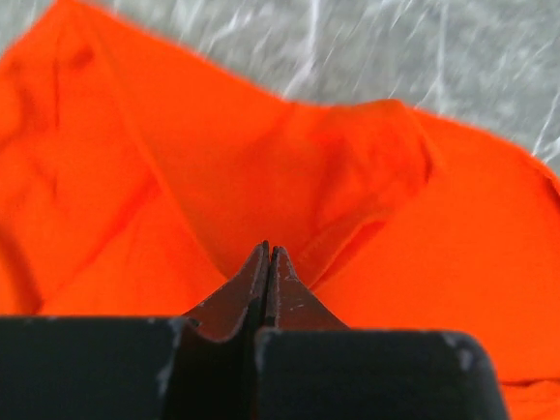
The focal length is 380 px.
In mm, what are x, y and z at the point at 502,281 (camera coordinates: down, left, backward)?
(69, -216, -360)

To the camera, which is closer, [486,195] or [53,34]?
[53,34]

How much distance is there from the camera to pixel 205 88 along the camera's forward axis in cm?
24.1

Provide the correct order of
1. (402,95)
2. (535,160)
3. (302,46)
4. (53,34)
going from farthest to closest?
(535,160) → (402,95) → (302,46) → (53,34)

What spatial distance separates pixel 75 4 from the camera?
21.1 centimetres

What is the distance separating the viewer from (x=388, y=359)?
3.2cm

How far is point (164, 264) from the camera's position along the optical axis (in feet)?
0.837

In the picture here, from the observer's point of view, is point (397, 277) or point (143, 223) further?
point (397, 277)

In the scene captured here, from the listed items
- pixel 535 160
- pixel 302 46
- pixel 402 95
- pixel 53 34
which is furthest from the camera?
pixel 535 160

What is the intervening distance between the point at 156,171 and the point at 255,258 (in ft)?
0.458

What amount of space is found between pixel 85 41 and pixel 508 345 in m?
0.445

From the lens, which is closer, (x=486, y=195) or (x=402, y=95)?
(x=402, y=95)

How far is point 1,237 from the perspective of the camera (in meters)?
0.219

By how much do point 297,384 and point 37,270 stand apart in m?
0.250

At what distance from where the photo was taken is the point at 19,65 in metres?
0.209

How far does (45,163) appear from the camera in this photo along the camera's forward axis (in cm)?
22.1

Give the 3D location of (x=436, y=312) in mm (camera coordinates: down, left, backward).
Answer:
(94, -144, -343)

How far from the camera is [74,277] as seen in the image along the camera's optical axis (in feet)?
0.782

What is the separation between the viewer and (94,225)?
23.6 centimetres

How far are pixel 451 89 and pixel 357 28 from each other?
9.5 centimetres

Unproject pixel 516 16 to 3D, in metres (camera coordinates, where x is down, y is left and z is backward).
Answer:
(-0.160, -0.197, -0.306)

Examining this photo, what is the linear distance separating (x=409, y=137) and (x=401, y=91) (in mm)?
36

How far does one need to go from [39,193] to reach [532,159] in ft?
1.281
